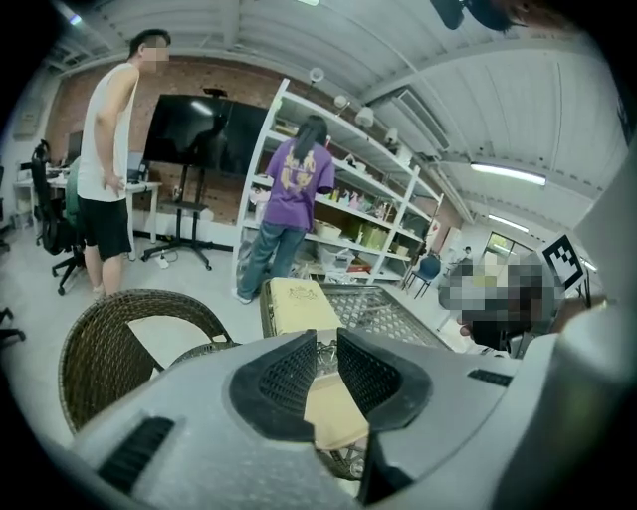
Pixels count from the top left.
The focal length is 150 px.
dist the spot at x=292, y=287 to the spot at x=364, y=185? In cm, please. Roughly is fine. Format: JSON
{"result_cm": 192}
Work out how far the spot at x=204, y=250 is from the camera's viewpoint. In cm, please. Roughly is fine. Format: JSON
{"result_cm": 160}
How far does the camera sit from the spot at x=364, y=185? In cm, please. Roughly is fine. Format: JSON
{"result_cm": 191}
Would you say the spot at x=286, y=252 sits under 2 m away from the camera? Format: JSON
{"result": true}
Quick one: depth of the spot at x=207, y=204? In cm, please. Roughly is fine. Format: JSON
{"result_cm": 153}
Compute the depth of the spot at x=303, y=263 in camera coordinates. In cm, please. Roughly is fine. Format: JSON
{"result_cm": 173}
